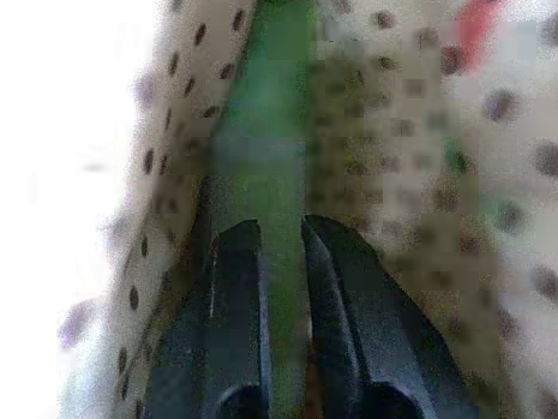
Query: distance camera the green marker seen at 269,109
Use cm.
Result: 11.1 cm
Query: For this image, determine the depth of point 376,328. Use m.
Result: 0.068 m
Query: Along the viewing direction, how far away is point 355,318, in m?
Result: 0.069 m
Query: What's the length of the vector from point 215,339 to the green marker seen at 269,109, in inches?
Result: 2.4 in
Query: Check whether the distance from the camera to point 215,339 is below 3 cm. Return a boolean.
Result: false
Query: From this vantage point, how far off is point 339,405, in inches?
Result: 2.8 in
